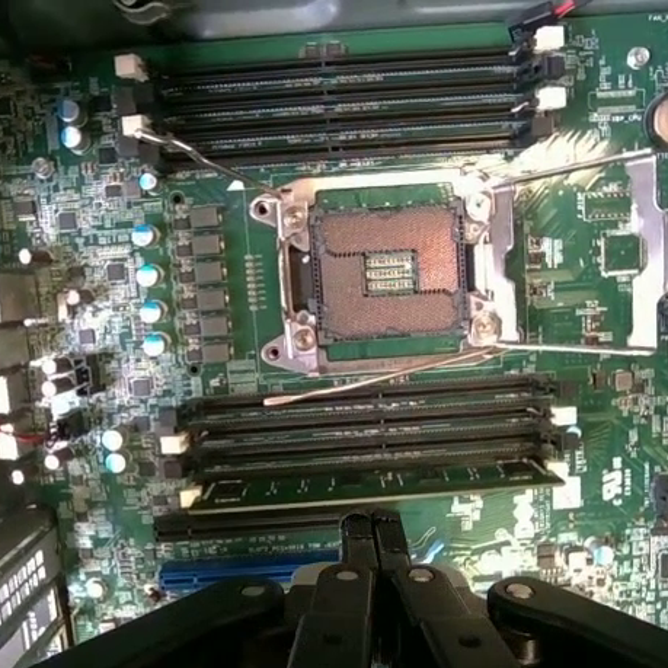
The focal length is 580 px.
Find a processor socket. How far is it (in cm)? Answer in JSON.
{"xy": [389, 277], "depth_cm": 22.2}
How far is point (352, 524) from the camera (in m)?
0.142
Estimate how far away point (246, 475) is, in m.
0.229
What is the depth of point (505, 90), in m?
0.211
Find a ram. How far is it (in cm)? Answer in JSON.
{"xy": [373, 479], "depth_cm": 21.9}
